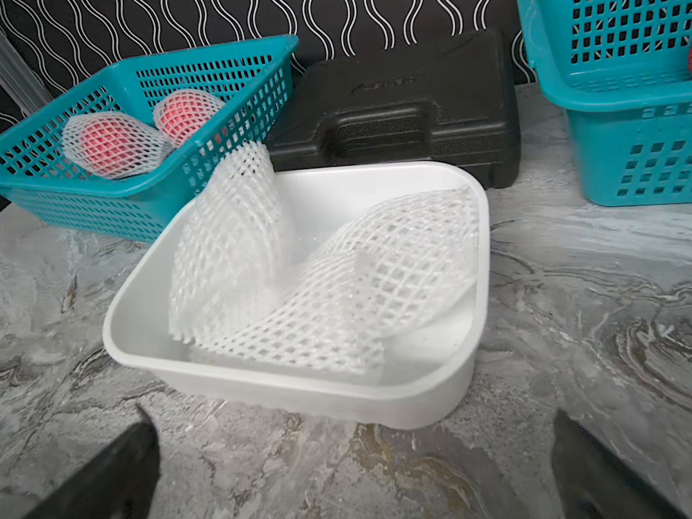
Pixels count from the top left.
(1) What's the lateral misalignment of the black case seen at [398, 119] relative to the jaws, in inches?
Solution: right: 1.3 inches
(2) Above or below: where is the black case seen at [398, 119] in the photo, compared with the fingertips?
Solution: above
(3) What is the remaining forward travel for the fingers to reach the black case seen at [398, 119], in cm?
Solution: 29.6 centimetres
